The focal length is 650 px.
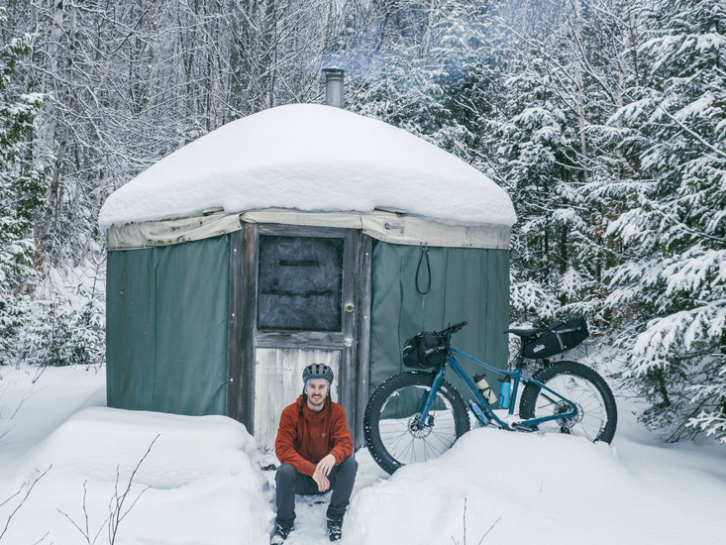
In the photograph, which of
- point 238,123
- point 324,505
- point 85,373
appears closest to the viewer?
point 324,505

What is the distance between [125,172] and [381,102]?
4.70m

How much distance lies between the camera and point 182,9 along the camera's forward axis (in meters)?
14.3

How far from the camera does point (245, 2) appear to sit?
39.2ft

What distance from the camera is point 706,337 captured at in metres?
4.55

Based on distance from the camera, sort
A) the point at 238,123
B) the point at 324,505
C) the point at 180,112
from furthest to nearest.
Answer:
the point at 180,112 > the point at 238,123 > the point at 324,505

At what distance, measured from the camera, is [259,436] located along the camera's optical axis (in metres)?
4.55

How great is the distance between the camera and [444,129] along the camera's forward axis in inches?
421

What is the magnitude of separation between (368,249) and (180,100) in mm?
11673

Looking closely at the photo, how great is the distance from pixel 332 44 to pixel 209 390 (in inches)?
442

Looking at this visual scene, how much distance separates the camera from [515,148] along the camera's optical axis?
8.98m

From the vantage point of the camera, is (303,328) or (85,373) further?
(85,373)

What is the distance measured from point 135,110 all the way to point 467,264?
35.0 ft

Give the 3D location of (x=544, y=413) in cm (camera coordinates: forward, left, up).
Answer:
(427, -117, -91)

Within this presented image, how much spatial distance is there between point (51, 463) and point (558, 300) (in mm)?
6492

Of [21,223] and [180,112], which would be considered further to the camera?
[180,112]

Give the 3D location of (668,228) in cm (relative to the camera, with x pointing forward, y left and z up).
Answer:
(500, -230, 33)

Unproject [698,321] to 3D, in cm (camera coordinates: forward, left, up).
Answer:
(418, -211, -31)

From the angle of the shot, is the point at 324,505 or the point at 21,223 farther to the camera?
the point at 21,223

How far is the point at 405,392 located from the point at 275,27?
9.37m

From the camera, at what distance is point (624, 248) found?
7149 millimetres

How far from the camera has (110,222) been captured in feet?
16.9

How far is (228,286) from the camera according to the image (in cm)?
455
